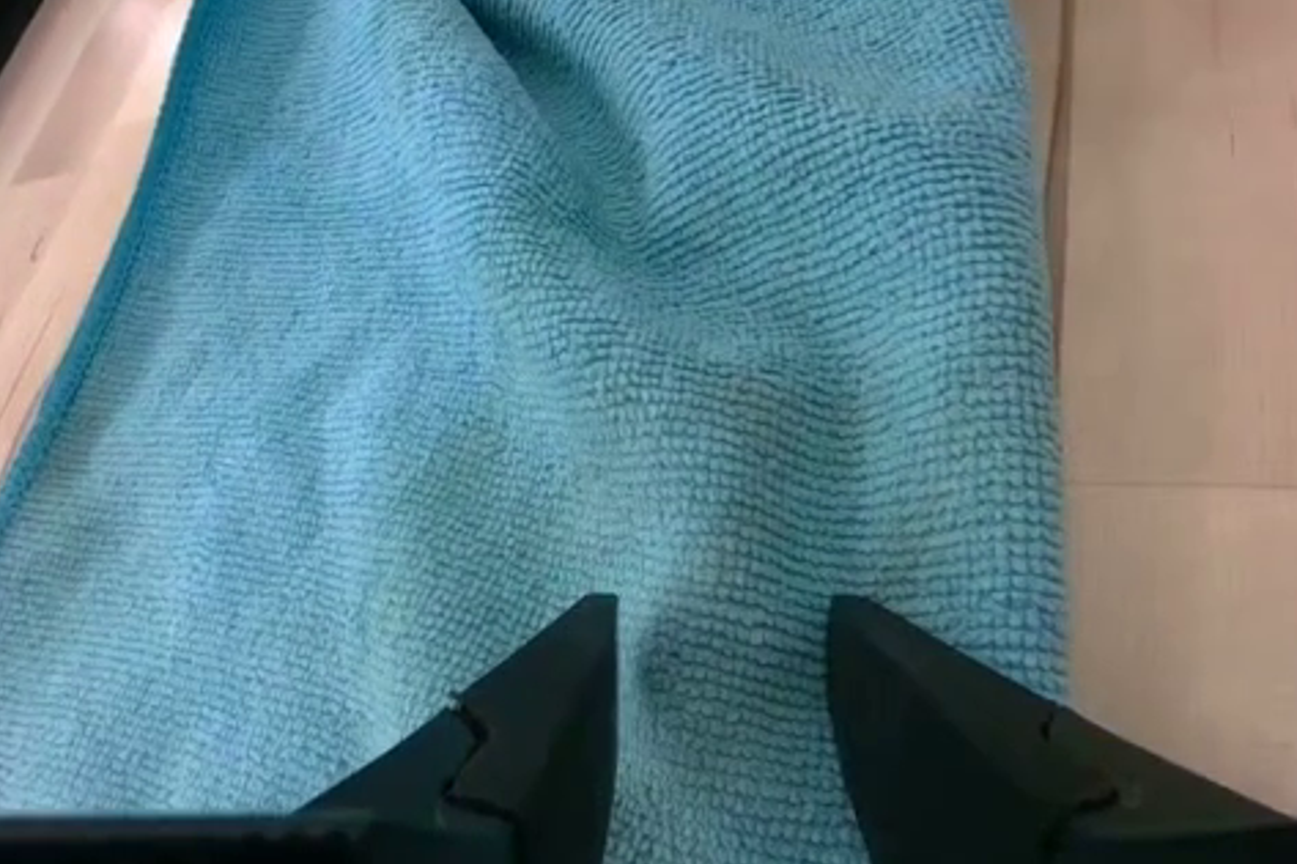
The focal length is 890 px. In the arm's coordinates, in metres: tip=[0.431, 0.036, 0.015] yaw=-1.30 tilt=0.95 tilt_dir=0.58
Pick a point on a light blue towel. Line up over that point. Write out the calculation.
Light blue towel: pixel (566, 322)
Where the gripper would land: (725, 631)
Error right in the image ≈ -0.019 m
Error up in the image ≈ 0.047 m
Image right, in the arm's axes = (cos(yaw), sin(yaw)) = (cos(-1.30), sin(-1.30)) = (0.267, -0.964)
Image up, in the arm's axes = (-sin(yaw), cos(yaw)) = (0.964, 0.267)
Move = error right × image right + error up × image up = -0.019 × (0.267, -0.964) + 0.047 × (0.964, 0.267) = (0.040, 0.031) m
Goal = tip + move = (0.431, 0.036) + (0.040, 0.031) = (0.471, 0.067) m
Distance to move = √(0.040² + 0.031²) = 0.051 m
Lined up before moving (within 0.02 m)? 0.051 ≥ 0.02, so no
